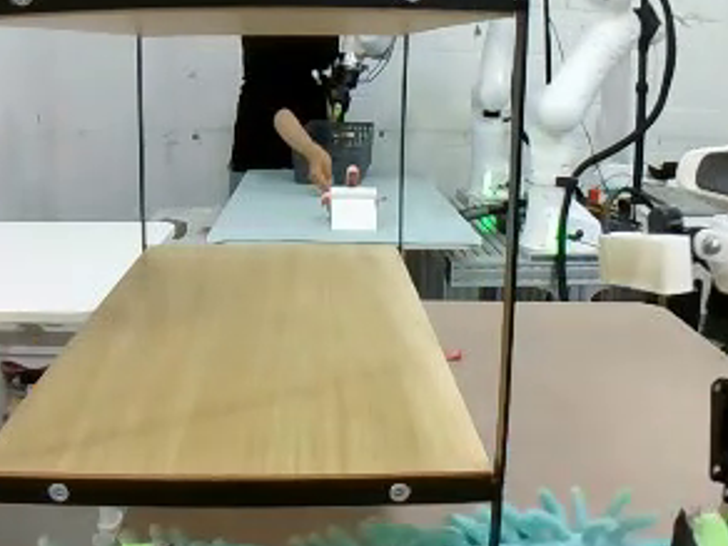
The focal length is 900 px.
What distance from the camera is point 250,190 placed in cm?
241.9

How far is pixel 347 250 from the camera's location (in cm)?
68.1

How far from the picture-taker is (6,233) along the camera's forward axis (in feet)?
4.976

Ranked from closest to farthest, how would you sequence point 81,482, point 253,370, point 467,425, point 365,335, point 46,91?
point 81,482
point 467,425
point 253,370
point 365,335
point 46,91

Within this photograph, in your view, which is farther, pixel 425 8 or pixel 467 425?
pixel 467 425

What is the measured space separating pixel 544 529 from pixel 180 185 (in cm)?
337.8

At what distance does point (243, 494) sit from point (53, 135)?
3476 mm

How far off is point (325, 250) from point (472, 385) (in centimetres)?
25.6

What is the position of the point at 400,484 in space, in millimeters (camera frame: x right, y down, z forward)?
(13, 78, 324)

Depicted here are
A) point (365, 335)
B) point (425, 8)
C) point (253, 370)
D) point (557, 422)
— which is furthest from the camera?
point (557, 422)

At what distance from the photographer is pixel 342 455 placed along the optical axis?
1.104ft

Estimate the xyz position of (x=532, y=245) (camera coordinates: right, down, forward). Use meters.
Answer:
(0.396, -0.066, 2.090)

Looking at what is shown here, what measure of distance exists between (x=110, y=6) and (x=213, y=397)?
0.593 ft

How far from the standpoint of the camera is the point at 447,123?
336.4 centimetres

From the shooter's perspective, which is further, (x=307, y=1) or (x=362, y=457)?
(x=362, y=457)

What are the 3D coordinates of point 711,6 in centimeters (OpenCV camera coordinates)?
(152.2, -118.3, 364.8)

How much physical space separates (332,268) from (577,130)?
1560 millimetres

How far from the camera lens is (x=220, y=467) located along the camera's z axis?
327 millimetres

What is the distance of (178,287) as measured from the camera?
1.875ft

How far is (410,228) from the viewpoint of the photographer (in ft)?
6.805

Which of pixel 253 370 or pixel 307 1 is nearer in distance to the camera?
pixel 307 1

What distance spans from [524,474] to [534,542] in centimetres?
30.3

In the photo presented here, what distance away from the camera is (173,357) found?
0.440 m
